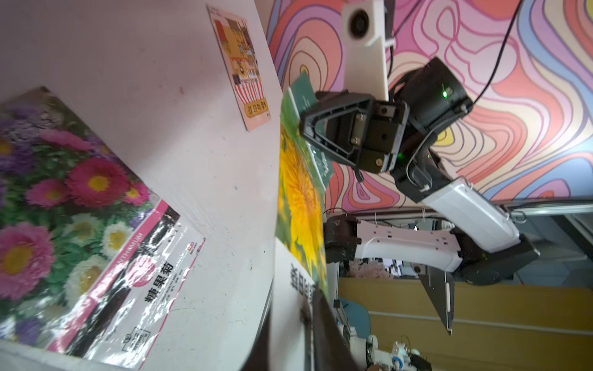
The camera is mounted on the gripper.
1. Where's the mixed-flower packet near (x=99, y=250) relative to the claw, left or right?
1. left
2. right
1
2. Robot, how far forward along the tool axis is the mixed-flower packet near (x=99, y=250) from your fingertips?
1. 8cm
2. 5cm
2
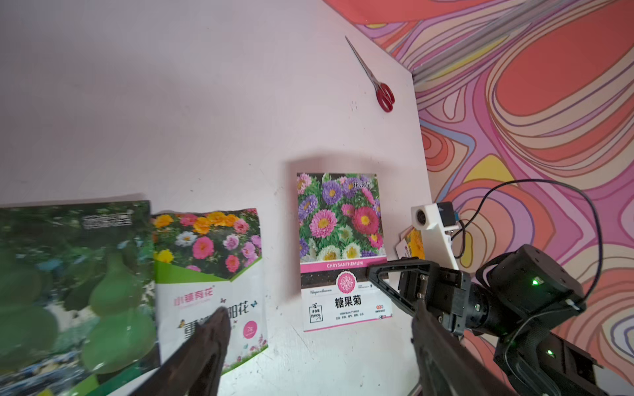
3. Where's the mixed-flower packet near (x=342, y=246) relative to the claw, left or right?
1. right
2. left
1
4. Robot, how far forward along the tool axis is the mixed-flower packet near (x=342, y=246) from your fingertips?
1. 15cm
2. 7cm
1
